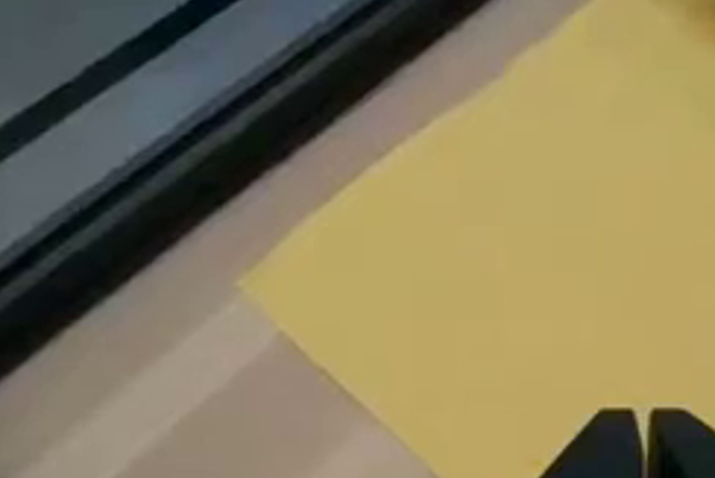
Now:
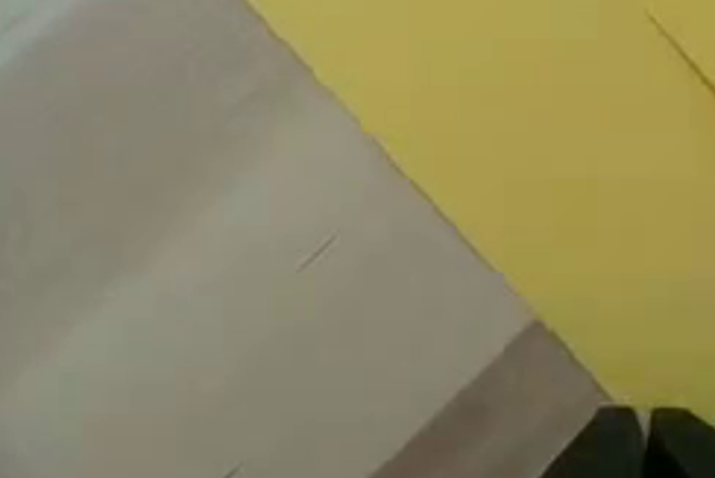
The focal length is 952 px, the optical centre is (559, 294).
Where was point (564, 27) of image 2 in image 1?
[463, 408]
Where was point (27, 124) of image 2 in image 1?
[176, 469]
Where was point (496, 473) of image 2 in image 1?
out of view
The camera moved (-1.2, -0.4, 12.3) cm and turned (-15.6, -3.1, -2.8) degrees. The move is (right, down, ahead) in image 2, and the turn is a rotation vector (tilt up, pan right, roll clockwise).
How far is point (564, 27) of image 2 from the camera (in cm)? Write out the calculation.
In image 1: (463, 408)
Lens distortion: small
With the camera's turn undone = (463, 408) rotated by (15.6, 3.1, 2.8) degrees = (516, 144)
Shift in y = 144 - 27 = 117 px
Pixels from centre = 144 - 294 = -150 px
Depth = (focal length · move down - pixels from centre · move ahead) / shift = (952 · (-0.4) - (-150) · 12.3) / 117 = (-380.8 - (-1845)) / 117 = 1464.2 / 117 = 12.5 cm
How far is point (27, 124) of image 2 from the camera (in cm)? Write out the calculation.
In image 1: (176, 469)
Lens distortion: small
With the camera's turn undone = (176, 469) rotated by (15.6, 3.1, 2.8) degrees = (237, 190)
Shift in x = 237 - 27 = 210 px
Pixels from centre = 237 - 559 = -322 px
Depth = (focal length · move right - pixels from centre · move ahead) / shift = (952 · (-1.2) - (-322) · 12.3) / 210 = (-1142.4 - (-3960.6)) / 210 = 2818.2 / 210 = 13.4 cm
